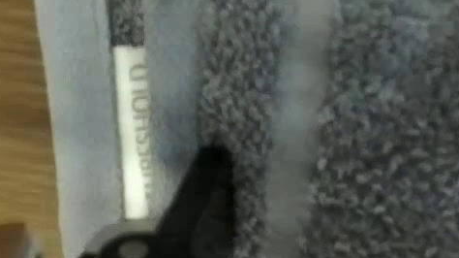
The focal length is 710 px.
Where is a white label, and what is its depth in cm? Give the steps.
Position in the image: (133, 132)
Opposite edges: (128, 46), (139, 218)
Span in pixels = sqrt((139 - 128)^2 + (218 - 46)^2) = 172 px
Real span: about 4.0 cm
Depth = focal length * real span / span in pixels = 710 * 4.0 / 172 = 16.5 cm
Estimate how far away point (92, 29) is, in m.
0.15
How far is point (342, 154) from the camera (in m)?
0.15
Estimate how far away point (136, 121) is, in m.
0.16
